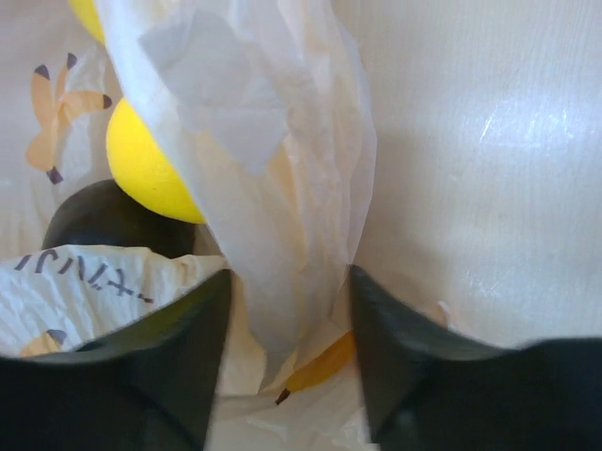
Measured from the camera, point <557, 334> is 15.9 cm away.
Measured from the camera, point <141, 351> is 6.8 cm away.
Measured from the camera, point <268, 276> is 12.2 cm away.
